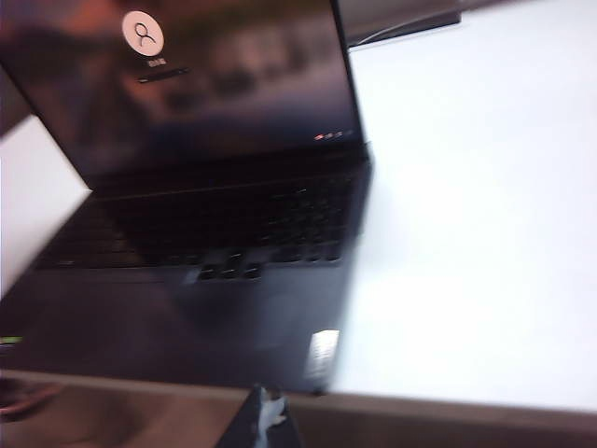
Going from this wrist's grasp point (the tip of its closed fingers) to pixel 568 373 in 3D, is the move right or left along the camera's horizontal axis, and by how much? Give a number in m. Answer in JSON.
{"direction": "right", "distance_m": 0.159}

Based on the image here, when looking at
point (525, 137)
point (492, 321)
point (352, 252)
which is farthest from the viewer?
point (525, 137)

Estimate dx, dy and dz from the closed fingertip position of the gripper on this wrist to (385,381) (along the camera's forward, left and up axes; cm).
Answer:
(17.2, -6.0, -6.2)

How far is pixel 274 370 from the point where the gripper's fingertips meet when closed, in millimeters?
189

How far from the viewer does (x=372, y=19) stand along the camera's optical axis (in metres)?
0.73

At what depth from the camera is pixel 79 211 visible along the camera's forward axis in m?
0.51

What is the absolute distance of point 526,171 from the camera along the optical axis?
368 mm

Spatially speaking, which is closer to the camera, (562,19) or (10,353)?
(10,353)

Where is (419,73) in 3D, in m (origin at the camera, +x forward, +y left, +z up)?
(0.554, -0.150, 0.194)

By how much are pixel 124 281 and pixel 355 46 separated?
1.690ft

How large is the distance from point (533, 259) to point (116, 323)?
32.5 cm

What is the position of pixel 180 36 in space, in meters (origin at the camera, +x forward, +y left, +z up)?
(0.379, 0.110, 0.165)

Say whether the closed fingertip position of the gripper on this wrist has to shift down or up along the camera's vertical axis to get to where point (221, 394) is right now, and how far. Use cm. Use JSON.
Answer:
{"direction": "down", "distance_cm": 7.6}

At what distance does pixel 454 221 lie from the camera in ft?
1.14

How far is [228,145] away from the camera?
1.461 ft

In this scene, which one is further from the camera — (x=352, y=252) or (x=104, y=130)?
(x=104, y=130)

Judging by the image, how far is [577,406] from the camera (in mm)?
227

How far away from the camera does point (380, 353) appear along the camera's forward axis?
28.3 centimetres

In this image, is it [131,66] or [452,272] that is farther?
[131,66]

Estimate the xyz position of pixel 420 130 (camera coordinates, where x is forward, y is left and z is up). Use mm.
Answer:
(460, -126, 100)

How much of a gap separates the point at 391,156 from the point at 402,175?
1.48 inches

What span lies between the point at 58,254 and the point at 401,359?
372mm

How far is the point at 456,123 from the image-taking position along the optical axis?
0.45 m

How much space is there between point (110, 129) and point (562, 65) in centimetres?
50.1

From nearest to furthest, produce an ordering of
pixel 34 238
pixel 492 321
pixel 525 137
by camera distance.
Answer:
pixel 492 321, pixel 525 137, pixel 34 238

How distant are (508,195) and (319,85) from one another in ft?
0.62

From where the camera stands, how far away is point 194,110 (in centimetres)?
42.6
